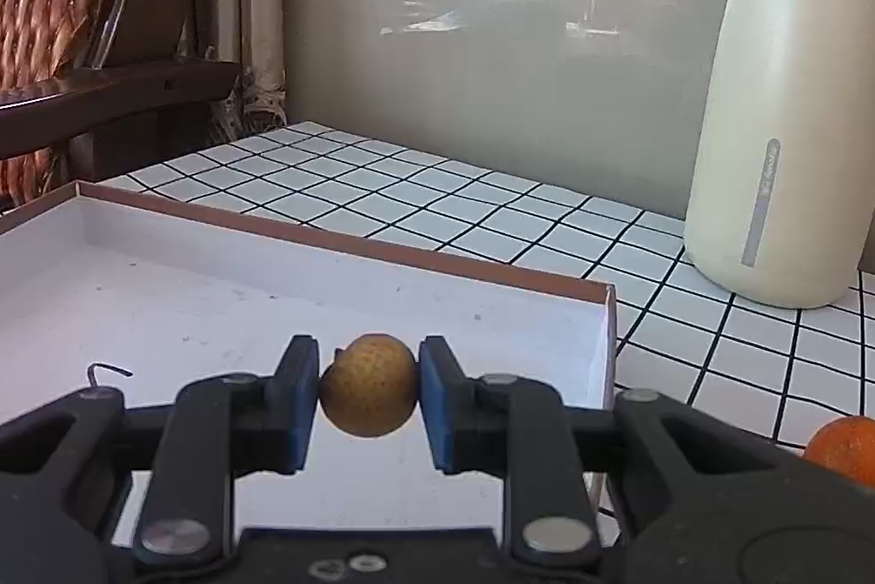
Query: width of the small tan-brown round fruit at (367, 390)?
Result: I'd estimate 1.9 centimetres.
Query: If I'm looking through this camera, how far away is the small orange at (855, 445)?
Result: It's about 18.7 centimetres away.
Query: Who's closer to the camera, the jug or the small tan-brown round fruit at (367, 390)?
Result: The small tan-brown round fruit is nearer the lens.
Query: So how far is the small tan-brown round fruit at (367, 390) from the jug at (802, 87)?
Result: Roughly 32.4 centimetres in a straight line.
